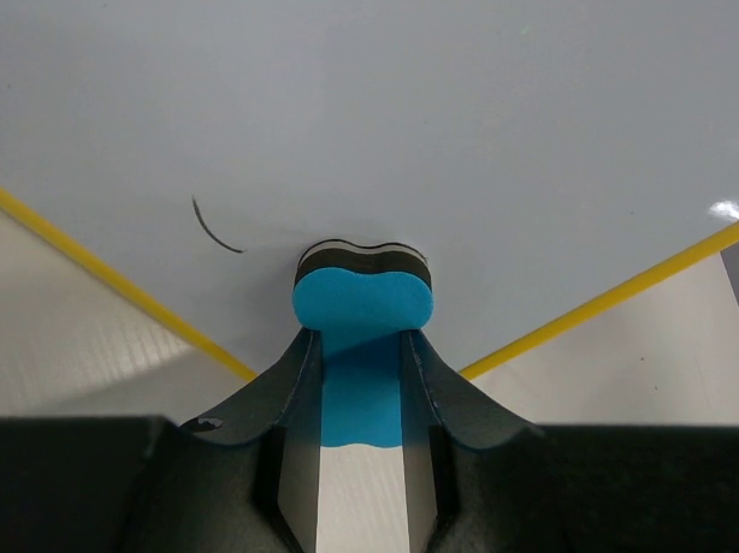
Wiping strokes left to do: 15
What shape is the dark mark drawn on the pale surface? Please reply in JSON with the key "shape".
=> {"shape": "short curved line, like an arc"}
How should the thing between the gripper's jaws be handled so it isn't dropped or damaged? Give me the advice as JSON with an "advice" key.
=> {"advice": "Hold it by its narrow middle with a firm but gentle grip, and avoid squeezing so hard that it bends or dents."}
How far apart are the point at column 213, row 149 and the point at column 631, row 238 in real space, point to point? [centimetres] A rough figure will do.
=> 13
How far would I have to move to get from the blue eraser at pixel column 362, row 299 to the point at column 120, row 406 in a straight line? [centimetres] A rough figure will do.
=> 9
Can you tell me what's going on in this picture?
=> A dark two-jawed gripper holds a blue object with a dark layered end against a pale, yellow-edged surface that has a short curved mark on it.
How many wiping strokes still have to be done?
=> 15 strokes
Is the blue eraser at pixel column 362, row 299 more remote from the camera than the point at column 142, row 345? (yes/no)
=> No
